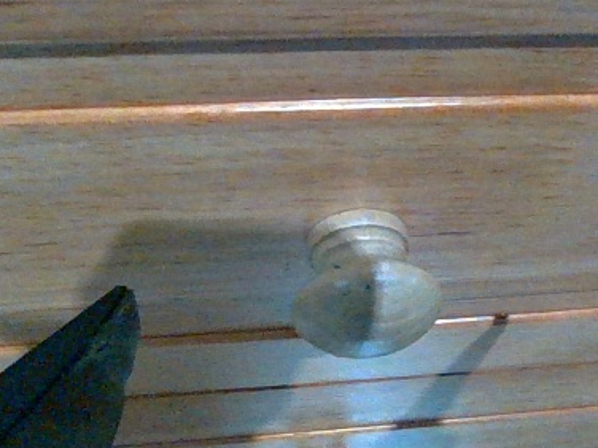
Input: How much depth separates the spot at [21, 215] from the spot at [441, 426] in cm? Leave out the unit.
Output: 10.7
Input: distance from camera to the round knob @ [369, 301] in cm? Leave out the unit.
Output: 9.5
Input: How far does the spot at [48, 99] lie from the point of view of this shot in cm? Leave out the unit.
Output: 7.9
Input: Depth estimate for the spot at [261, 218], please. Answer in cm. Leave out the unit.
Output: 10.1
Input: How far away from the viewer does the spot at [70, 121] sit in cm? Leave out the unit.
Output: 8.2
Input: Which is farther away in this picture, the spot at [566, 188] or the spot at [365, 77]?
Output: spot at [566, 188]
